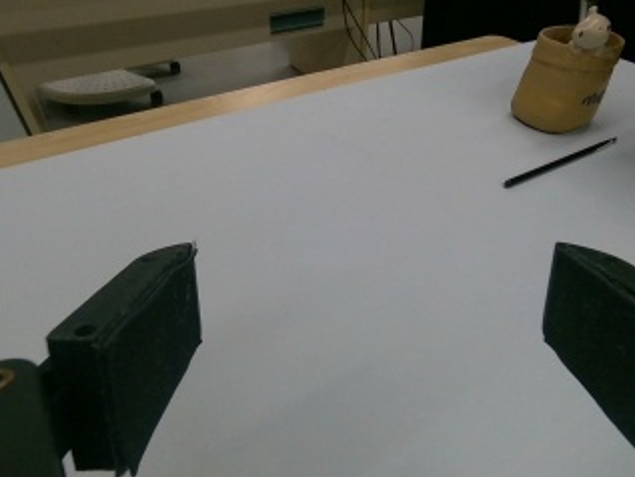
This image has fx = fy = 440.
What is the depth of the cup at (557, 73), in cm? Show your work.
Actual size ≈ 7.2 cm
Edges: (529, 62), (603, 92)
Size in pixels = √((603 − 529)² + (92 − 62)²) = 80 px
Depth = focal length × actual size / size in pixels = 440 × 7.2 / 80 = 39.6 cm
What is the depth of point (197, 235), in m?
0.300
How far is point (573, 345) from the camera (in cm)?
9.3
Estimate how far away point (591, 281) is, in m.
0.086
